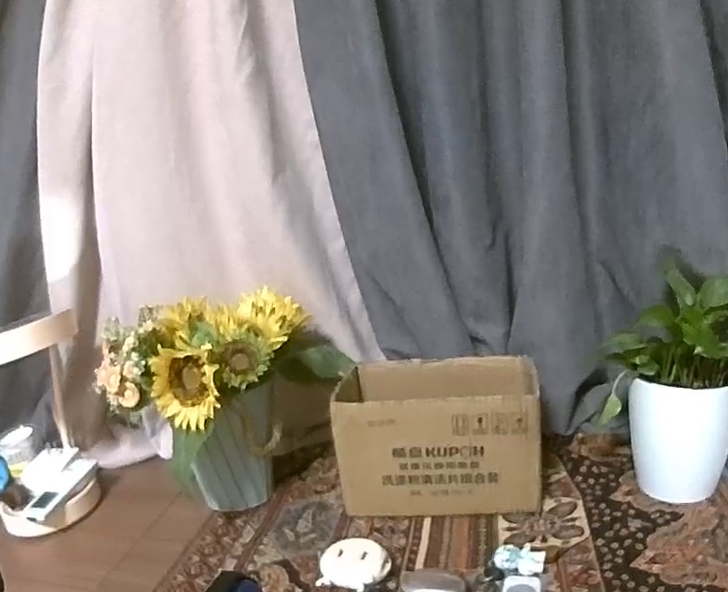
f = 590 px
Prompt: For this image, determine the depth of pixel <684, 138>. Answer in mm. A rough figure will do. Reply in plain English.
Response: In camera coordinates, pixel <684, 138> has a depth of 590 mm.

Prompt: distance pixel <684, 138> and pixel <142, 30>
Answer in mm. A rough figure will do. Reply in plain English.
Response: Pixel <684, 138> and pixel <142, 30> sit about 741 mm from each other.

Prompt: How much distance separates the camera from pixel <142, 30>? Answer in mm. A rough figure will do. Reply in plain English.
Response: The camera depth at pixel <142, 30> is 763 mm.

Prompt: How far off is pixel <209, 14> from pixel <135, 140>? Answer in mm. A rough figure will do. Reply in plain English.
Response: In the real scene, pixel <135, 140> and pixel <209, 14> are separated by 200 mm, point to point.

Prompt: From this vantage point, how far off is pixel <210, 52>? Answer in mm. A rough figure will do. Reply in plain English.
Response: The estimated depth of pixel <210, 52> from the camera is 762 mm.

